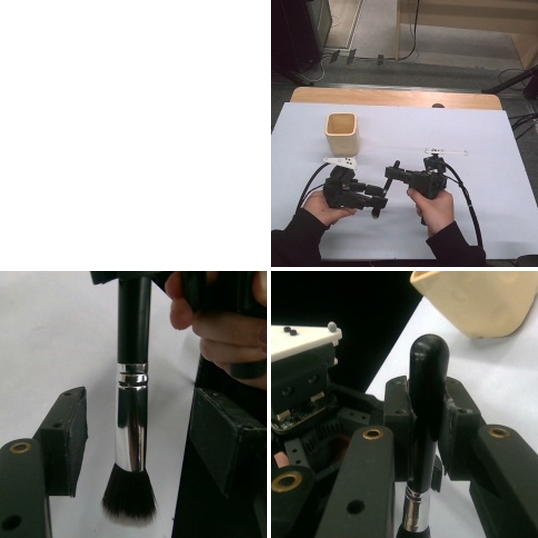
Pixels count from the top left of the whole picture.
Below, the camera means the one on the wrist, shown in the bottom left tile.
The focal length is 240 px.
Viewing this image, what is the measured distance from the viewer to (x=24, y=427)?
17.1 centimetres

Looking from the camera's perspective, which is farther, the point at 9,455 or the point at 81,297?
the point at 81,297

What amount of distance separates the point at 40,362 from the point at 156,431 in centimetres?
13.6

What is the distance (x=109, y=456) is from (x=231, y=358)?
122 mm

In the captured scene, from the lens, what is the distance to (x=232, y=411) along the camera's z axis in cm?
8.8

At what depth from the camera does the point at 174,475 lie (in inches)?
9.68

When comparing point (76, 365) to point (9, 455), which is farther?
point (76, 365)

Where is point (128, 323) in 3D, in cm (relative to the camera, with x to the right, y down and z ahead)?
(-0.2, -3.2, 9.7)

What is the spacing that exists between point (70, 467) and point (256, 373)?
0.153 m

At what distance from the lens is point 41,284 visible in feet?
0.858

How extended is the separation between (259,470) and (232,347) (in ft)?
0.373

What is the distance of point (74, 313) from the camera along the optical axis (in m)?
0.272

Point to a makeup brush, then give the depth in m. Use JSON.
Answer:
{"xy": [133, 427], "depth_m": 0.108}

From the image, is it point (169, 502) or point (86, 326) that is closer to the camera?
point (169, 502)

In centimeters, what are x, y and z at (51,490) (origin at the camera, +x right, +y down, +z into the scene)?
(-2.7, 2.9, 7.9)

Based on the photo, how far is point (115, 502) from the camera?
0.373 feet

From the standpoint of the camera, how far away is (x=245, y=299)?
142mm

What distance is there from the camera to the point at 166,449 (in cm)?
25.8
